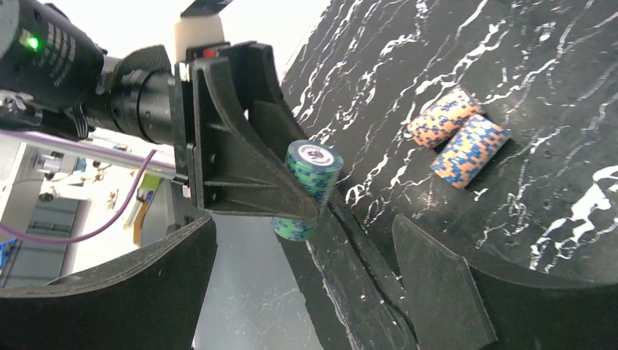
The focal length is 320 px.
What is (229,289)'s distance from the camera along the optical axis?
649 millimetres

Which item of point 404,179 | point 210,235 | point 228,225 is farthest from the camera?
point 228,225

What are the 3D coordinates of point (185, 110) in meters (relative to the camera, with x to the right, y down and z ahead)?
(-0.075, -0.041, 0.191)

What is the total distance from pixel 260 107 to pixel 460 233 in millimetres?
233

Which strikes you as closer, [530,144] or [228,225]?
[530,144]

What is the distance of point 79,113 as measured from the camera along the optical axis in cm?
22.8

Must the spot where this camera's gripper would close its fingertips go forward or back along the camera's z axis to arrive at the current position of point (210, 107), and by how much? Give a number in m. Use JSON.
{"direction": "forward", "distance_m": 0.038}

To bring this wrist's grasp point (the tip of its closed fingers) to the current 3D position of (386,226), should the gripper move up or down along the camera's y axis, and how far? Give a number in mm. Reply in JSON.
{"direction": "down", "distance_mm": 40}

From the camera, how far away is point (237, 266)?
0.648 m

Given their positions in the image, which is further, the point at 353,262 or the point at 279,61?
the point at 279,61

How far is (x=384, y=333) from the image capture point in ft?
1.178

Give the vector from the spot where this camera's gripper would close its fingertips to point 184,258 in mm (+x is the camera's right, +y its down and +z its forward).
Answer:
(-41, 8, -42)

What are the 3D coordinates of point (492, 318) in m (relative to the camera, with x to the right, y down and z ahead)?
(0.040, 0.031, 0.069)

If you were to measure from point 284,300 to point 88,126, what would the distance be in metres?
0.376

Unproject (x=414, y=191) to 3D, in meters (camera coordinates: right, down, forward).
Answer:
(0.124, 0.016, 0.374)

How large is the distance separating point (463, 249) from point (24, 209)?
3.535 feet

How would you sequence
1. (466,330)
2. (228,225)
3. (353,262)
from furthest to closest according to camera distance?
(228,225) > (353,262) > (466,330)

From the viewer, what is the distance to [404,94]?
42.2 cm

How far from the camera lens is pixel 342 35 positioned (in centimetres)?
57.0

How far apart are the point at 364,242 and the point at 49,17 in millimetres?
374

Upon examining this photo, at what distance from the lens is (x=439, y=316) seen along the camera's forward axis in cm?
9.7

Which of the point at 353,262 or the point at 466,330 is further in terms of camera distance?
the point at 353,262

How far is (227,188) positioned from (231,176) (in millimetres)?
11

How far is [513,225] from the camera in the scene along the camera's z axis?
0.931 ft

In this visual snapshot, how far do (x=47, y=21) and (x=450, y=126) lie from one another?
327 mm

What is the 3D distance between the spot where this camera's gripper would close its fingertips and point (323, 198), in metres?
0.076

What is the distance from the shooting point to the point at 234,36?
0.707 metres
